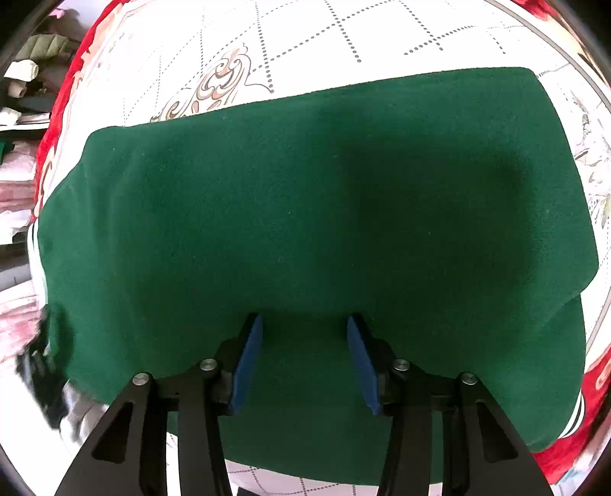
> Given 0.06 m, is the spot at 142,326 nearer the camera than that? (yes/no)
no
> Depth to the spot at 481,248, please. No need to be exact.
roughly 0.09 m
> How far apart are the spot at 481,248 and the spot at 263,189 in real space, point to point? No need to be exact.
roughly 0.11 m
